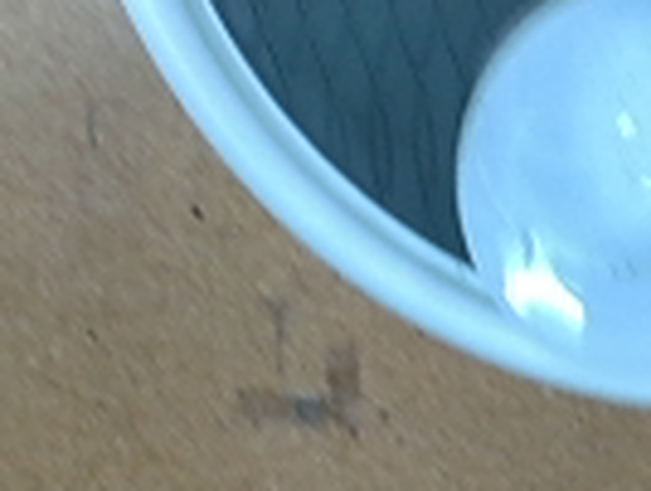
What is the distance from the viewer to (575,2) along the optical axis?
24.7cm

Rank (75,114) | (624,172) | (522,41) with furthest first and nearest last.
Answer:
(75,114) > (624,172) > (522,41)

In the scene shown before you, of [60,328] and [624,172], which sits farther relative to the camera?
[60,328]

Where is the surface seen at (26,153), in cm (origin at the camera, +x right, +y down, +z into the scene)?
(-10.2, -3.2, 53.5)

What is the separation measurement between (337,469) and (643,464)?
114 mm

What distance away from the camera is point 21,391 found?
22.03 inches

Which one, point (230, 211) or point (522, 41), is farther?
point (230, 211)

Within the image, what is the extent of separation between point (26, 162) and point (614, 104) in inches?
10.80

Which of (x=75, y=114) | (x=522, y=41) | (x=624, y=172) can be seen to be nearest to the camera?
(x=522, y=41)

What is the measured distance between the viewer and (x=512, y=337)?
13.29 inches

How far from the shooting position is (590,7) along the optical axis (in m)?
0.250

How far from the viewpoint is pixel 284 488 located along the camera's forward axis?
0.561 meters

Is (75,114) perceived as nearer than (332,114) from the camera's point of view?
No

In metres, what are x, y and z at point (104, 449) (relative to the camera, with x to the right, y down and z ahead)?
(-0.080, 0.075, 0.563)

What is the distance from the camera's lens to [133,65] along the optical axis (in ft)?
1.714

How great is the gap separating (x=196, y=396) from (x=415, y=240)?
227mm

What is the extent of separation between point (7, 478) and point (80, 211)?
0.349 ft

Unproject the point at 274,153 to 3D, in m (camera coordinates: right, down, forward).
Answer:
(-0.011, -0.021, 0.336)

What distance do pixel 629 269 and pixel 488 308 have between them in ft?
0.112

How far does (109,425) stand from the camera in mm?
560

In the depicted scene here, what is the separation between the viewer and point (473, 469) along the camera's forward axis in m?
0.553

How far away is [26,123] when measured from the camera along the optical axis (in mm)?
532
